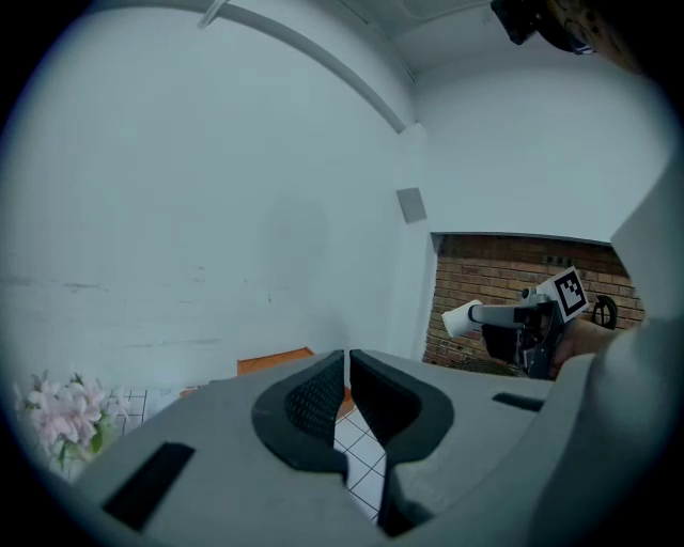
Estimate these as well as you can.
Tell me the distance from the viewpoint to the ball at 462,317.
~19.7 centimetres.

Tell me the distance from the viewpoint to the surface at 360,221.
~73.7 centimetres.

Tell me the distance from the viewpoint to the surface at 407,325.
~100.0 centimetres.

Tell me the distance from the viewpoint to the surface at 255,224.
~43.6 centimetres.

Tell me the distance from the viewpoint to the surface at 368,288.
~82.2 centimetres.

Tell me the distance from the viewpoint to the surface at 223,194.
~36.0 centimetres.

